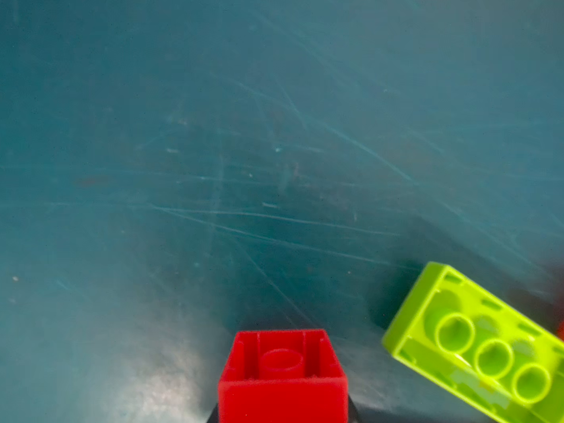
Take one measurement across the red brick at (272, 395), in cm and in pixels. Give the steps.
True size ≈ 3.2 cm
Edge pixels: (218, 395), (347, 395)
Size in pixels = 347 - 218 = 129 px
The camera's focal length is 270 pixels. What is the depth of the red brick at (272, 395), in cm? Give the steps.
Depth = focal length · true size / size in pixels = 270 · 3.2 / 129 = 6.7 cm
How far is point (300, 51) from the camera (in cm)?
8.9
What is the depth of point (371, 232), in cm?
9.6
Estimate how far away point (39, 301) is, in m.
0.09
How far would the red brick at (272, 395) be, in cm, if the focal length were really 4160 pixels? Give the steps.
Depth = focal length · true size / size in pixels = 4160 · 3.2 / 129 = 103.2 cm
